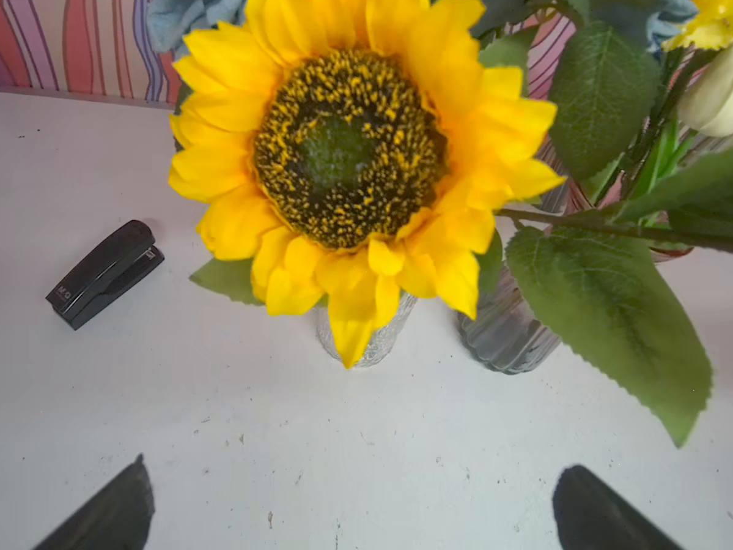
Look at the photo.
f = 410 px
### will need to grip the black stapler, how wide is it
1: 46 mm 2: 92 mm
1: 46 mm

